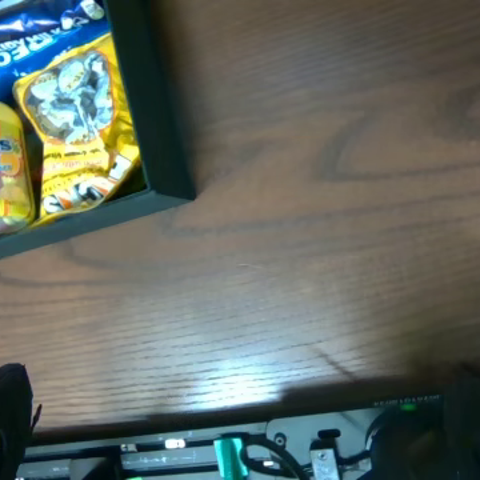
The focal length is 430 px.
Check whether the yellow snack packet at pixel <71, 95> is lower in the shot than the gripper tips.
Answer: No.
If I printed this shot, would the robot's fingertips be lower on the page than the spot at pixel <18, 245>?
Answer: Yes.
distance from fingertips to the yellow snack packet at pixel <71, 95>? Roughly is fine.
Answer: Roughly 29 cm.
